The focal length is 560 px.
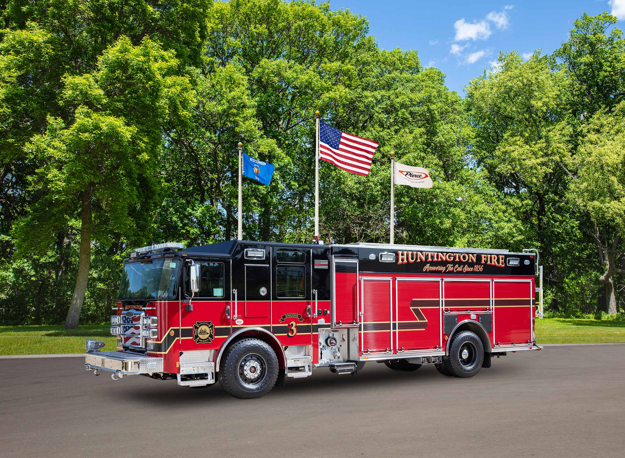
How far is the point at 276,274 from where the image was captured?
36.2 ft

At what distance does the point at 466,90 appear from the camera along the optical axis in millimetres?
48844

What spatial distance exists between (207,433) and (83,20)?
23647 mm

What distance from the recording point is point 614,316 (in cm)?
4100

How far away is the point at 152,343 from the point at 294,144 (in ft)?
88.1

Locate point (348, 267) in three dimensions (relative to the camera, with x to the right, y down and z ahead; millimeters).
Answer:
(774, 827, 11914)

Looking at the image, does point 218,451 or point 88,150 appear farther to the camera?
point 88,150

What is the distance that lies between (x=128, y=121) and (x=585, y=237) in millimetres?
37159

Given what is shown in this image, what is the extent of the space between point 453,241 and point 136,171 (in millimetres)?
19184

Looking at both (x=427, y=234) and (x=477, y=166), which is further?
(x=477, y=166)

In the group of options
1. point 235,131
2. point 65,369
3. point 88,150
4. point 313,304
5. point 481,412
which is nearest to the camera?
point 481,412

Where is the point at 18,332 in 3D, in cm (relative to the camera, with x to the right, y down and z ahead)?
(-1398, 489, 2667)

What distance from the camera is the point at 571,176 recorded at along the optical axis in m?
40.8

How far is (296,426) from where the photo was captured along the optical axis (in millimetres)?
8258

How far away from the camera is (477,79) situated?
47969 millimetres

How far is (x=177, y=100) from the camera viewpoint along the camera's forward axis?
25812mm

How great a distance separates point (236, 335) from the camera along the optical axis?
1040 cm

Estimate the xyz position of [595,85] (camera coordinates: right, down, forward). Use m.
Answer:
(23.02, -11.71, 45.69)

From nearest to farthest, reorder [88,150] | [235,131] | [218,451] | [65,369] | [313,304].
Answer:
[218,451]
[313,304]
[65,369]
[88,150]
[235,131]

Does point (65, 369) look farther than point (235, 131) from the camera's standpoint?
No

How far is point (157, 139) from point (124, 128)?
12.8 feet

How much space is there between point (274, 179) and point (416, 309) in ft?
67.0

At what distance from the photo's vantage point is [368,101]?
34750mm
